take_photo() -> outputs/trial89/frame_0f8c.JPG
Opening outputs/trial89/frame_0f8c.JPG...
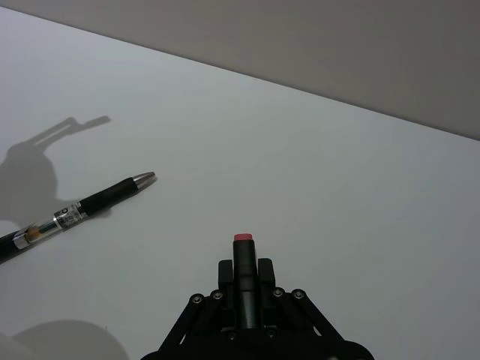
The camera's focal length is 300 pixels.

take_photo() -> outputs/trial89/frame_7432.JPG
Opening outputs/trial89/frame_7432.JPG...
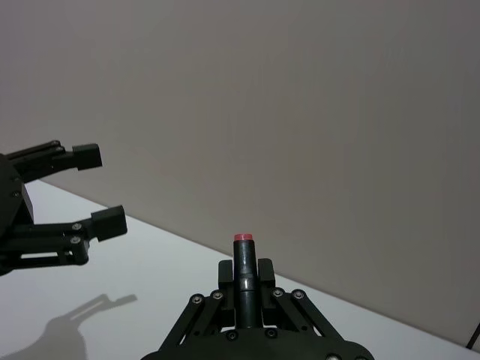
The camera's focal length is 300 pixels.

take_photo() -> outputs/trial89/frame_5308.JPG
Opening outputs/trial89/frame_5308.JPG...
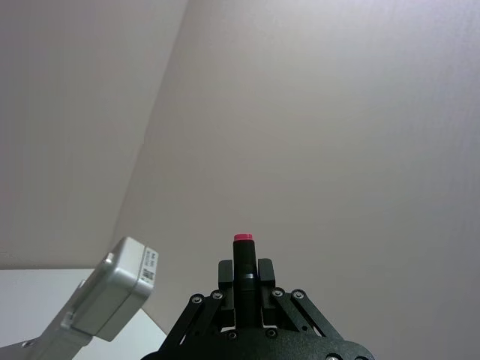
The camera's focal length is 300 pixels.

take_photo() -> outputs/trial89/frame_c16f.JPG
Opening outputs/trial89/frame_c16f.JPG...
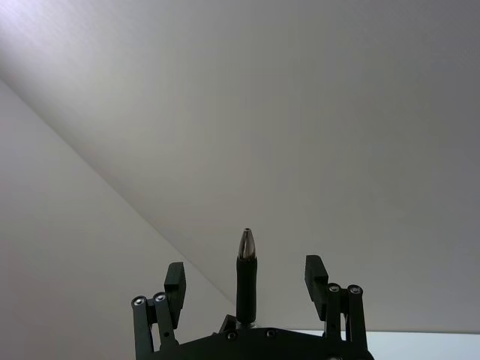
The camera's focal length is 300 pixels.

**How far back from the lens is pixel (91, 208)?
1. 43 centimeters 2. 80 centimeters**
2.

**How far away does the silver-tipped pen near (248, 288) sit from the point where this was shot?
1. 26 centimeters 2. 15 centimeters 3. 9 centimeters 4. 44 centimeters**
2.

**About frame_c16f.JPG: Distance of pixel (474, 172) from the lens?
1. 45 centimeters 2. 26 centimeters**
2.

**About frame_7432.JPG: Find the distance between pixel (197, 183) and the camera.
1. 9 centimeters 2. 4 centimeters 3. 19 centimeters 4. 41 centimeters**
4.

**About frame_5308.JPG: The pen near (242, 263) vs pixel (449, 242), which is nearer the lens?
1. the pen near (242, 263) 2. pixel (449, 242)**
1.

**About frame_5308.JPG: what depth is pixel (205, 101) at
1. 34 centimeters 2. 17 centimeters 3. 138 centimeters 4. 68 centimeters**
4.

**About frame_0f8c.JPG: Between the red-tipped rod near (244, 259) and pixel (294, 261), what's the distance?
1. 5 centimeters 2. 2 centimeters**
1.

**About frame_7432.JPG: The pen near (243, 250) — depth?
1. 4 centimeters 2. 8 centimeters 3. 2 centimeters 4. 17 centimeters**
4.

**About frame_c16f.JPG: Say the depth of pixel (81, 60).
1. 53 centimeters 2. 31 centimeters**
1.

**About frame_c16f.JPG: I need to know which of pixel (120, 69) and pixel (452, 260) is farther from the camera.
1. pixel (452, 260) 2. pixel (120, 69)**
2.

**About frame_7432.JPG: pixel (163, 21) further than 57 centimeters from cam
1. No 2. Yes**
1.

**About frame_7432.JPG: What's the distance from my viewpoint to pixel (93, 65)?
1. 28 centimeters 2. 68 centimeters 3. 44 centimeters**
3.

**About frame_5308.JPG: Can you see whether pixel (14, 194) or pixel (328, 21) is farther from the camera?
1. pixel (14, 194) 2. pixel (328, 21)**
1.

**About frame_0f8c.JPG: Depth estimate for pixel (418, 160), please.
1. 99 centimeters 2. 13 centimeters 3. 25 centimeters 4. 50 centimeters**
3.

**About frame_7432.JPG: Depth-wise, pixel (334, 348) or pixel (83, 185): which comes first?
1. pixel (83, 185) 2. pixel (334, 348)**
2.

